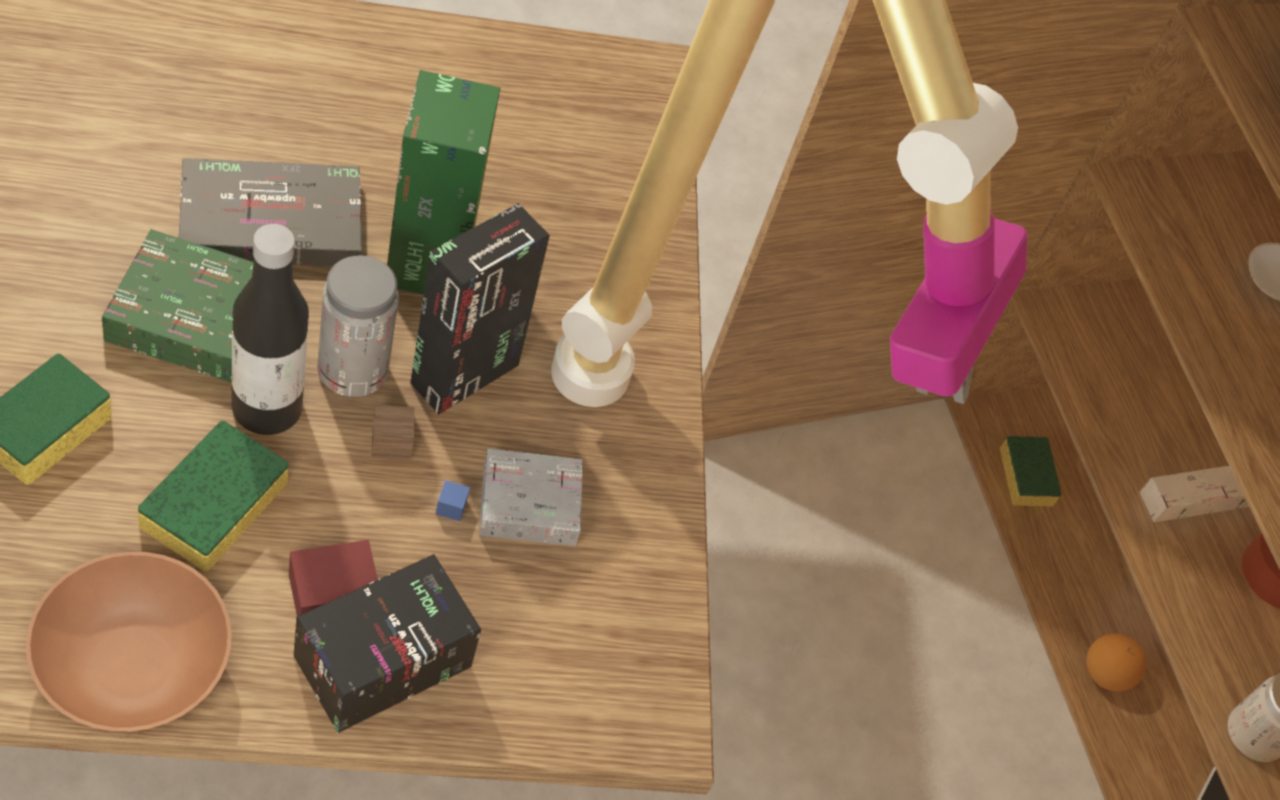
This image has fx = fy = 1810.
Q: depth of the block located at (329, 573)
(in m) Just the number.
A: 1.44
Q: How much distance separates the camera from the surface at (1169, 302), in m? Just the number.
A: 2.06
Q: I want to know how far the box located at (477, 307) is from the camera. (in m) Just the number.
A: 1.48
